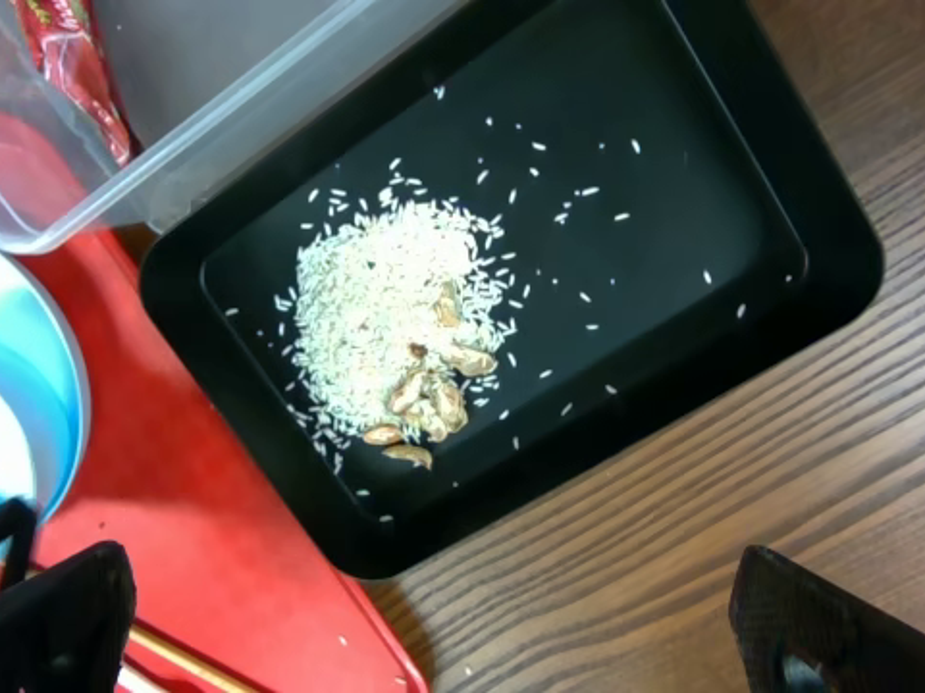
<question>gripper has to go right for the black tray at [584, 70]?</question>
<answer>yes</answer>
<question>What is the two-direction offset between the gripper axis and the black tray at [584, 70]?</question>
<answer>right 6.5 cm / up 6.8 cm</answer>
